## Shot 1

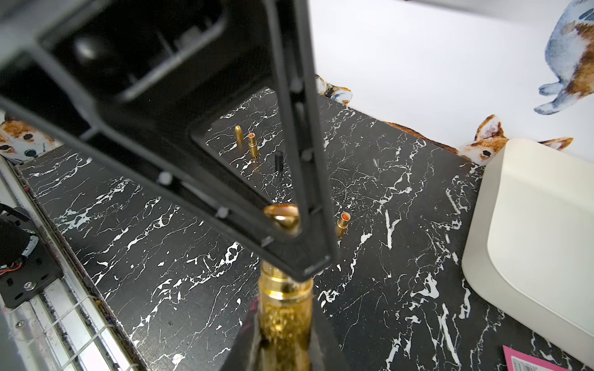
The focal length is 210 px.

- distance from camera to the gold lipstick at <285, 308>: 71 mm.
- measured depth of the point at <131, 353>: 300 mm.
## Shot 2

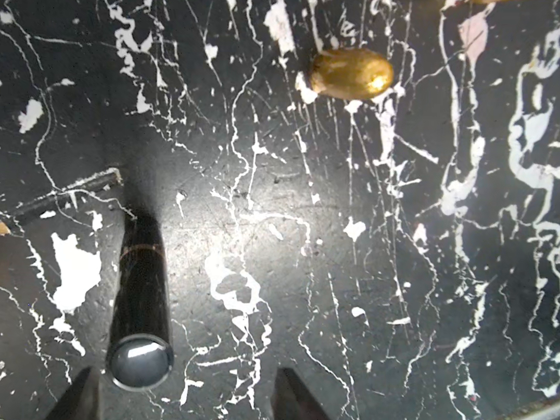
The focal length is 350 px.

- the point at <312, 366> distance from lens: 230 mm.
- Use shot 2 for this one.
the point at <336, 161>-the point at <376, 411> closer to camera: The point at <336, 161>.
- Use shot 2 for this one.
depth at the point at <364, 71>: 135 mm.
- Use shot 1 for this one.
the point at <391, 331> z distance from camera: 315 mm.
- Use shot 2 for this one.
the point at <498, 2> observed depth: 182 mm.
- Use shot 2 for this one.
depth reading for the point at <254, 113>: 160 mm.
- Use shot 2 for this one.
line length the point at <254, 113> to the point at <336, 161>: 48 mm.
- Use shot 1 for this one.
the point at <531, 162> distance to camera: 456 mm.
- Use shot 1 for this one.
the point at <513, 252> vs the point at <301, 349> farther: The point at <513, 252>.
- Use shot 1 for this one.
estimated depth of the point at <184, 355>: 297 mm.
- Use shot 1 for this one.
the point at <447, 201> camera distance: 447 mm.
